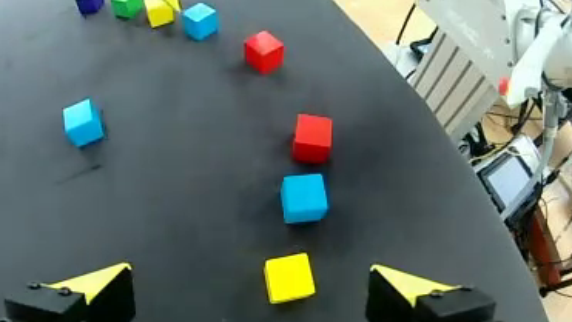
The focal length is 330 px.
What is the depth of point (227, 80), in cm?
34.0
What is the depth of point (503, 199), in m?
0.688
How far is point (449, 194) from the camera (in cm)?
27.6
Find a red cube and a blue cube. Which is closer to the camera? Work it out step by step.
Red cube: pixel (262, 51), depth: about 32.1 cm
Blue cube: pixel (304, 194), depth: about 24.4 cm
Comparison: 24.4 < 32.1
Closer: blue cube
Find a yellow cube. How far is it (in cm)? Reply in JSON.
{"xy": [287, 275], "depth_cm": 21.4}
